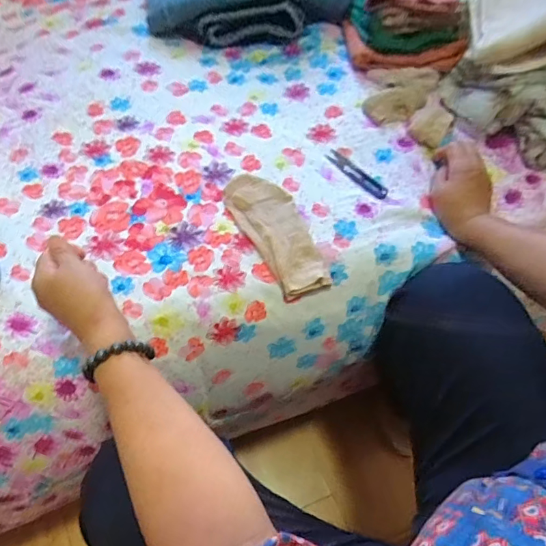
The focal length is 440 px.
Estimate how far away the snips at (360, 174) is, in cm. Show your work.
Edges: (328, 153), (386, 197)
Real size ≈ 10.0 cm
Size in the image = √((386 - 328)² + (197 - 153)²) = 73 px
Distance from the camera = focal length × real size / size in the image = 440 × 10.0 / 73 = 60.3 cm
